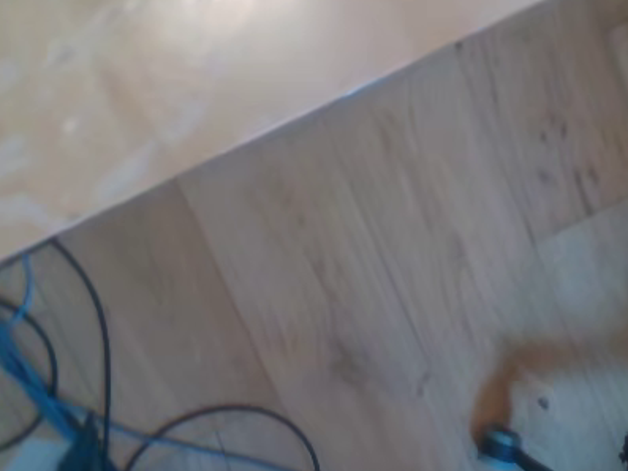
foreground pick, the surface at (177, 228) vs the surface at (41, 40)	surface at (41, 40)
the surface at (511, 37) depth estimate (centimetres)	127
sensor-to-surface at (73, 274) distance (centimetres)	118
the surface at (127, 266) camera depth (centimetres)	119
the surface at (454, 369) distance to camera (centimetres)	132
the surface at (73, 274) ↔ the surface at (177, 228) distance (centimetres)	13
